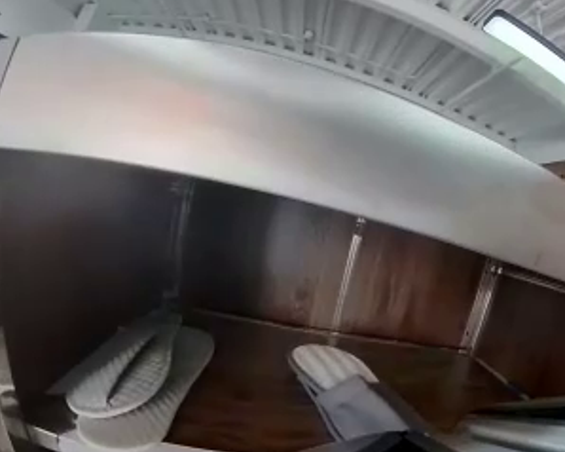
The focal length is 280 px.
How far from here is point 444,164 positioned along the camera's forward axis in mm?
159

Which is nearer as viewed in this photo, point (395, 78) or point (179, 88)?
point (179, 88)

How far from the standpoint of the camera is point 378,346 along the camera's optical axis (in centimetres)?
54.4

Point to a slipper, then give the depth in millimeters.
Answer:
(143, 390), 270 millimeters

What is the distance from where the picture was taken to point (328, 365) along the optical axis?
353 millimetres

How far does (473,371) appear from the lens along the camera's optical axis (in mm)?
453

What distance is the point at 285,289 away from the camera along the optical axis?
60.0 centimetres

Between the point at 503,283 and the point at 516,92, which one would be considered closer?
the point at 503,283

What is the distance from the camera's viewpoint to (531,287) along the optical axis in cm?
42.6

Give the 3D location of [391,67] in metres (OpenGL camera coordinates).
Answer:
(1.084, 1.853, -3.024)

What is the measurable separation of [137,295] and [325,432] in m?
0.389

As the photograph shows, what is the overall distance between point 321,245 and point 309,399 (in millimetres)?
326

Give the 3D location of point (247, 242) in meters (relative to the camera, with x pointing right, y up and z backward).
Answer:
(-0.070, -0.031, -0.604)

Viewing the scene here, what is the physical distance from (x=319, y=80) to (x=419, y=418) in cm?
33.0

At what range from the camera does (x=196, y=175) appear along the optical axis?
0.564 ft

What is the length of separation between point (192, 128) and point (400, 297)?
0.557m

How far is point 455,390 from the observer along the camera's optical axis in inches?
14.55

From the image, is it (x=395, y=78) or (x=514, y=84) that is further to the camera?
(x=395, y=78)
